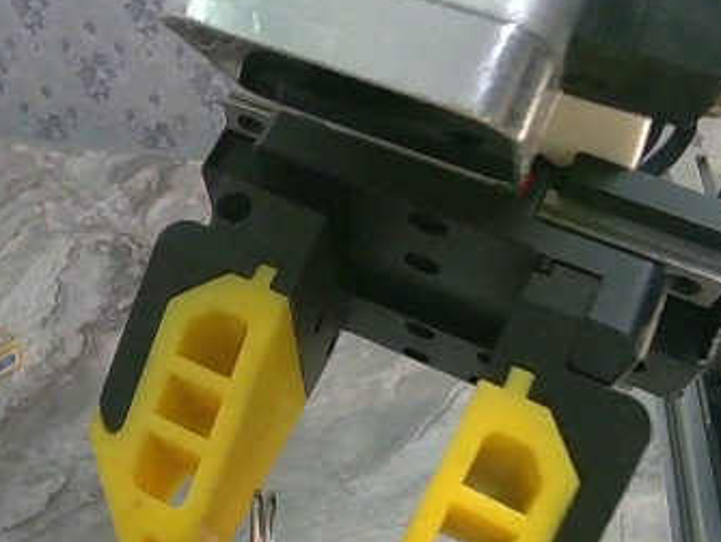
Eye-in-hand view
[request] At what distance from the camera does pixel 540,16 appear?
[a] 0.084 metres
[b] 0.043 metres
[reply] [a] 0.084 metres
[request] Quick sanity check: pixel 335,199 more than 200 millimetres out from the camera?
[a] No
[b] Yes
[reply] [a] No
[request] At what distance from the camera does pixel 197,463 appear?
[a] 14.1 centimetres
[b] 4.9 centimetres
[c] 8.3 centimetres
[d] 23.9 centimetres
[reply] [a] 14.1 centimetres
